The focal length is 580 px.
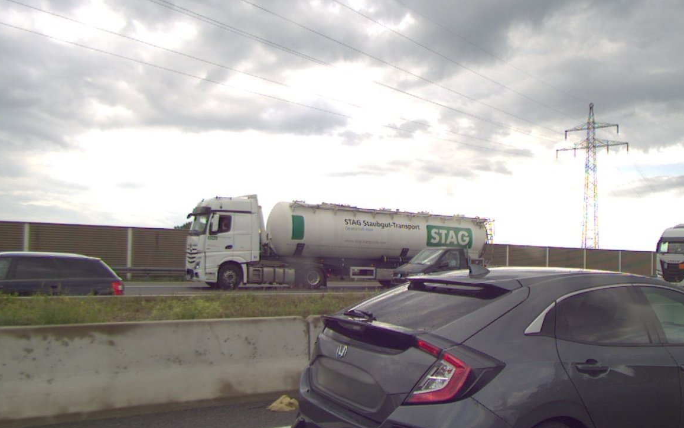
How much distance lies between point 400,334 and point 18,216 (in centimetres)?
3222

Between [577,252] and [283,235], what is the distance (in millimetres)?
36026

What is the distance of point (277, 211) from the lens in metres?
26.8

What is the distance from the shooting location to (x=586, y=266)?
175ft

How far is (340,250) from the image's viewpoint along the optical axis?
90.5 feet

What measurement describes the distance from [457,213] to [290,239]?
9.28 meters

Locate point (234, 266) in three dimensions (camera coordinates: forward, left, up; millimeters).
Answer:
(24816, 4508, -2149)

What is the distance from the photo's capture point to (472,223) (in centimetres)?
3096

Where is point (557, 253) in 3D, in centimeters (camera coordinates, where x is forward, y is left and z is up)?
(5166, -1950, -341)

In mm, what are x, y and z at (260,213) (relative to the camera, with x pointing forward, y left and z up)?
(25239, 3477, 23)

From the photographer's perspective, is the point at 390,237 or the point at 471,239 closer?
the point at 390,237

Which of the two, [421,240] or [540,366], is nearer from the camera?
[540,366]

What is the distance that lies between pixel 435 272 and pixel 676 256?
21430 millimetres

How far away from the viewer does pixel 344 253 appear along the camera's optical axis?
27761 millimetres

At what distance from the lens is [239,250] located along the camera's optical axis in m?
24.7

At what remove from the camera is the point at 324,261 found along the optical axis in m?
26.7

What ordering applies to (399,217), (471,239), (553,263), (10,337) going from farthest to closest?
(553,263), (471,239), (399,217), (10,337)

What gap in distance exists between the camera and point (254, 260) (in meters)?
25.7

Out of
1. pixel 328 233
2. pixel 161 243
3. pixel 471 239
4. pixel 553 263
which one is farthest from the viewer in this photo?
pixel 553 263

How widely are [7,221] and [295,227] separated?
15.3m

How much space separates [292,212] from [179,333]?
24357 millimetres

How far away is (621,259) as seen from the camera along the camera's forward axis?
5575 centimetres

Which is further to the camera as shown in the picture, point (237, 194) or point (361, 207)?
point (361, 207)
